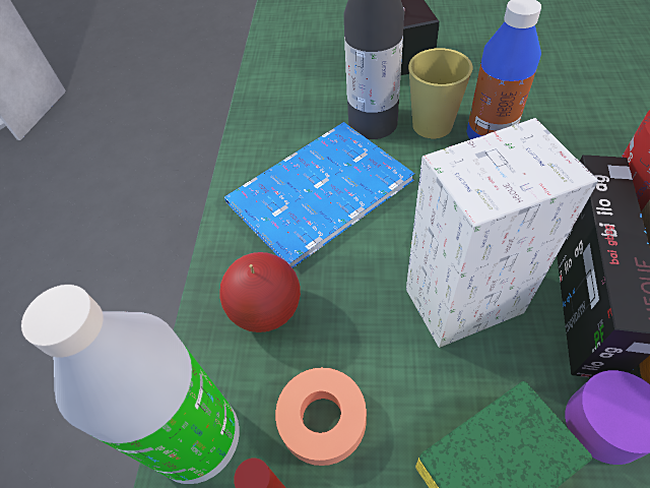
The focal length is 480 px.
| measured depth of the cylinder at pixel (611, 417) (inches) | 13.3 |
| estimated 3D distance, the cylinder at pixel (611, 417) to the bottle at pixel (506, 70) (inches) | 12.5 |
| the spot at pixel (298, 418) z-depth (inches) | 14.6 |
